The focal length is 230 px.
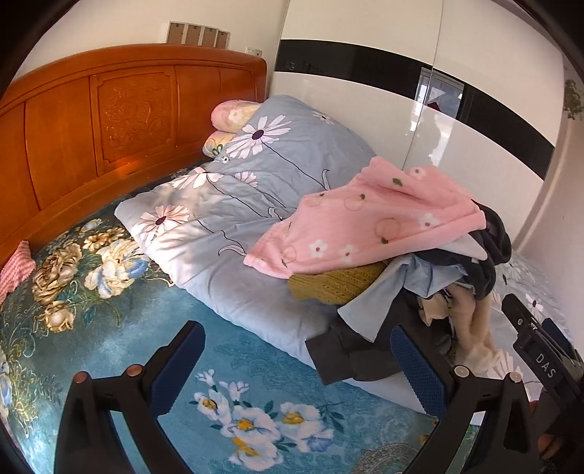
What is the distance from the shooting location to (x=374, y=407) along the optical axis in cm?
30.6

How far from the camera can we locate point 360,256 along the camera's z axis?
0.323 metres

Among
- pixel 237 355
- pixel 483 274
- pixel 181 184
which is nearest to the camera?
pixel 483 274

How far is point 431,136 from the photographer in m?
1.067

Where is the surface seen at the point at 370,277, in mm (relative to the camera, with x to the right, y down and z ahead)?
(114, 33, 325)

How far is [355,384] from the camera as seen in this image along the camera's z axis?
0.321 m

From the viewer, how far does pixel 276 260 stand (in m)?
0.422

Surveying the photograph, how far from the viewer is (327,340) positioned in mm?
330

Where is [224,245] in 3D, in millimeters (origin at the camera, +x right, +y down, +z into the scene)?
(-153, -22, 467)

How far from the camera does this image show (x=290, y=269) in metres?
0.395

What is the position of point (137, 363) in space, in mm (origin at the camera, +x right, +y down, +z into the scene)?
(-282, 192, 291)

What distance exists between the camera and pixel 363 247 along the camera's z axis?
1.060 feet

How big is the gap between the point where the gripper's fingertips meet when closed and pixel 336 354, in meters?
0.222

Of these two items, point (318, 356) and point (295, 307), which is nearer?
point (318, 356)

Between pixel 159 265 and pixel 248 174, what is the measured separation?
0.400 meters

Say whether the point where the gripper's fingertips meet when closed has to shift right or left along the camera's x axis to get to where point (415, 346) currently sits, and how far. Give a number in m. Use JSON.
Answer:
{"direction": "right", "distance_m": 0.053}

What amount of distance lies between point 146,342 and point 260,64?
4.845 ft

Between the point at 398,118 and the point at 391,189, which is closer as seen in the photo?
the point at 391,189

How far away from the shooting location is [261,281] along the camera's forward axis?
431 millimetres

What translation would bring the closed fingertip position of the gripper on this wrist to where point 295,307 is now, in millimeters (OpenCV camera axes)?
(0, 57, 262)

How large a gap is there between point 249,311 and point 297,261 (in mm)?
120

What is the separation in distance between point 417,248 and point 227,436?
0.394m

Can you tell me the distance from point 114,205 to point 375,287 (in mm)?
863

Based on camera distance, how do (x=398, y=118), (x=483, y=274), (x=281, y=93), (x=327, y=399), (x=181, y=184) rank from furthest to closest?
(x=281, y=93)
(x=398, y=118)
(x=181, y=184)
(x=327, y=399)
(x=483, y=274)

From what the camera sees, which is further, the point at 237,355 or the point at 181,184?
the point at 181,184

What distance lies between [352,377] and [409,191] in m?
0.293

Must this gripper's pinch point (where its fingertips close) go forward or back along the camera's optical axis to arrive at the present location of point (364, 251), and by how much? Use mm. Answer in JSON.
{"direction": "forward", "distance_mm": 190}
